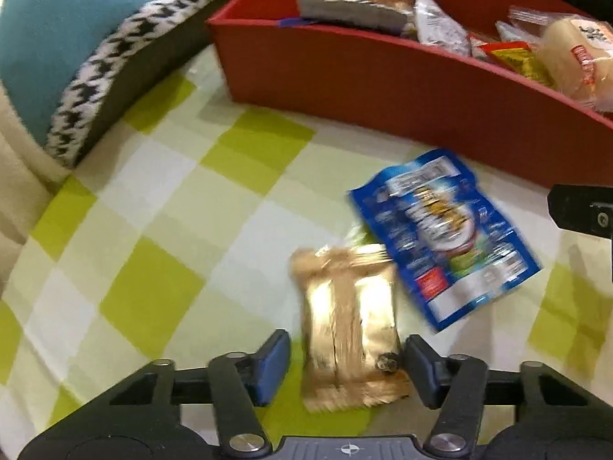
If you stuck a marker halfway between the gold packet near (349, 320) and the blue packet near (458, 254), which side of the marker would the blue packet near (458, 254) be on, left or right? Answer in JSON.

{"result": "right"}

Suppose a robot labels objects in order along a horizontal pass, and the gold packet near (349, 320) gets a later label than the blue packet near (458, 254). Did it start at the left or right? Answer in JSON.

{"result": "right"}

